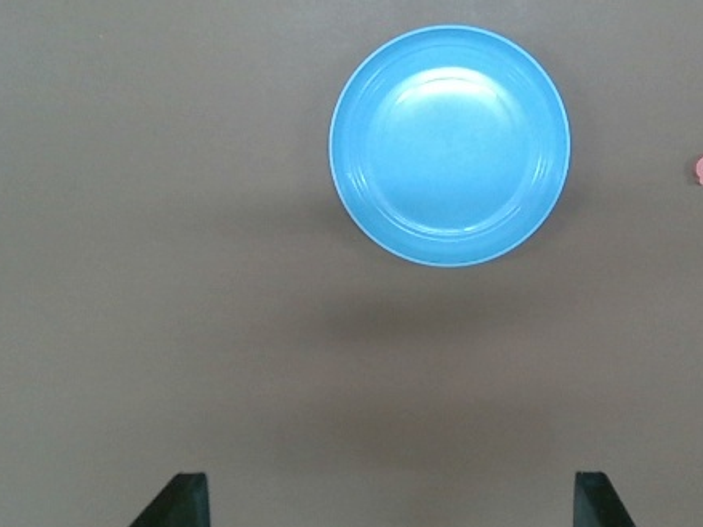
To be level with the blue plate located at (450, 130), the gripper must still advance 0.37m.
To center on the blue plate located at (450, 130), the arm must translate right.
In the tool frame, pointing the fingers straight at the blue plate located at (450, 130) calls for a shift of 0.02m to the right and 0.13m up.
